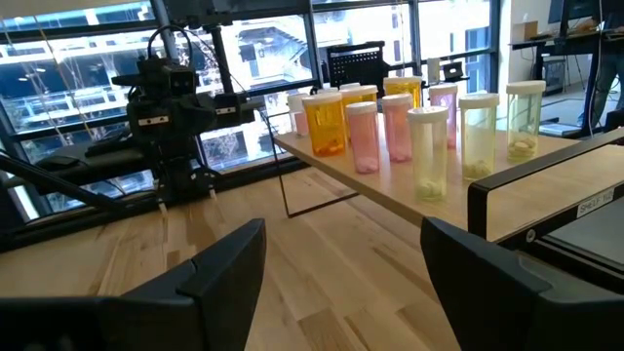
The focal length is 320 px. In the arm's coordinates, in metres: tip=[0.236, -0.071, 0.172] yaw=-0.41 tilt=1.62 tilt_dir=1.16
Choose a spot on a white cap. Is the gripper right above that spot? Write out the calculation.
White cap: at (480, 100)
Where the gripper would land: below the image
Offset right in the image ≈ 0.102 m
Offset up in the image ≈ 0.123 m
Image right, in the arm's axes = (cos(yaw), sin(yaw)) = (cos(-0.41), sin(-0.41)) = (0.917, -0.399)
Image up, in the arm's axes = (-sin(yaw), cos(yaw)) = (0.399, 0.917)
Move = offset right × image right + offset up × image up = 0.102 × (0.917, -0.399) + 0.123 × (0.399, 0.917) = (0.143, 0.072) m
Target = tip + move = (0.236, -0.071) + (0.143, 0.072) = (0.379, 0.001) m
Distance to move = √(0.143² + 0.072²) = 0.160 m
Lined up (within 0.02 m)? 0.160 ≥ 0.02, so no
